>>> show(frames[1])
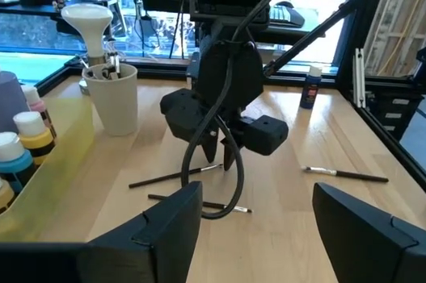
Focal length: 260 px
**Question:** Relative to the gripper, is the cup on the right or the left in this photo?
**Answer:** left

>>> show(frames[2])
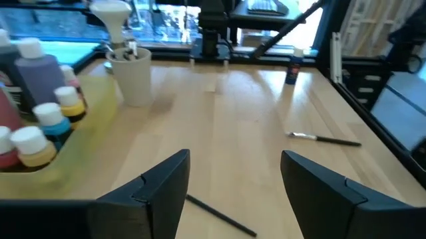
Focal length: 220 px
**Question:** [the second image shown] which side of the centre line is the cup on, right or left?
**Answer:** left

